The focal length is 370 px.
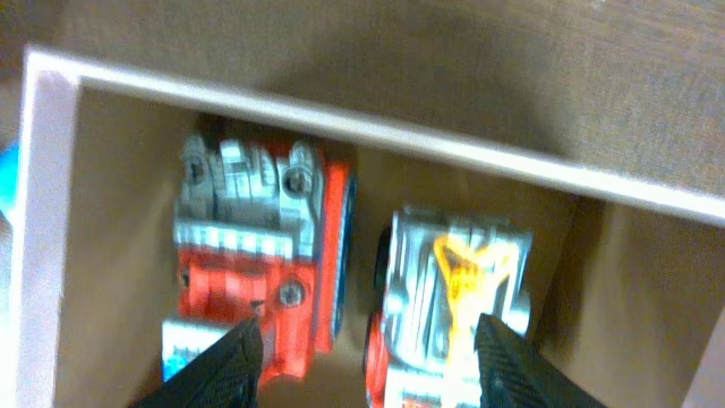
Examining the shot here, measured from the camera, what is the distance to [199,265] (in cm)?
13.1

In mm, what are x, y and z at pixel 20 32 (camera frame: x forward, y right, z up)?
(205, -190, 96)

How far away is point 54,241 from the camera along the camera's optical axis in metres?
0.111

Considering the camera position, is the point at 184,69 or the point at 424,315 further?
the point at 184,69

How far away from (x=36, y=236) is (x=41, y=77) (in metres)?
0.045

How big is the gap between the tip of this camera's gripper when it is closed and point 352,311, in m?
0.105

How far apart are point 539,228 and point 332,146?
0.111 m

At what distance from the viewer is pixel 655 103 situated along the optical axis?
16.9 centimetres

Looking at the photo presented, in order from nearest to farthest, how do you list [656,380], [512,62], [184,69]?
[656,380] → [512,62] → [184,69]

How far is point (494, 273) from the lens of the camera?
113 millimetres

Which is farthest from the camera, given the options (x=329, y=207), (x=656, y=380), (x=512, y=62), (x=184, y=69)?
(x=184, y=69)

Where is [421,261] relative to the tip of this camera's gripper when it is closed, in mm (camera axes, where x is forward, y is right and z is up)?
(25, 21, 16)

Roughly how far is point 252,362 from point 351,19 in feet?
0.528

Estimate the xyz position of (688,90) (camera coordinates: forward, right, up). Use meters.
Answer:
(0.166, 0.150, 0.051)

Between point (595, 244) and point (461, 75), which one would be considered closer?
point (595, 244)

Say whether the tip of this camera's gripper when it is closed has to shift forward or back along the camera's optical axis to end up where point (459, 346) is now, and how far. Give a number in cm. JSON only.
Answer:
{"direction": "forward", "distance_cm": 2.4}

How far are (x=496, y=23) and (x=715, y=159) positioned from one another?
0.390 ft

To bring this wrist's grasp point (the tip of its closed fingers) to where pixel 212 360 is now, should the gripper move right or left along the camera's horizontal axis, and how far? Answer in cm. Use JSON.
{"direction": "left", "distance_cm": 2.8}

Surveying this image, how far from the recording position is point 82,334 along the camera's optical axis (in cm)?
13.1

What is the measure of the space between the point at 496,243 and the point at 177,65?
0.184 meters

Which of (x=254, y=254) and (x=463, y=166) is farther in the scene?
(x=463, y=166)

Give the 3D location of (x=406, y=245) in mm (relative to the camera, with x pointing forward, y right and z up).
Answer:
(124, 16, -14)

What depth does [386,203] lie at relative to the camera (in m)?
0.188

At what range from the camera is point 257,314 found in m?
0.130

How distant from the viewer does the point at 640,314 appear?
11.4cm

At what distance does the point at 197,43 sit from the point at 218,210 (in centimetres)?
10.7

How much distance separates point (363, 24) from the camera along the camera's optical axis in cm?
18.1
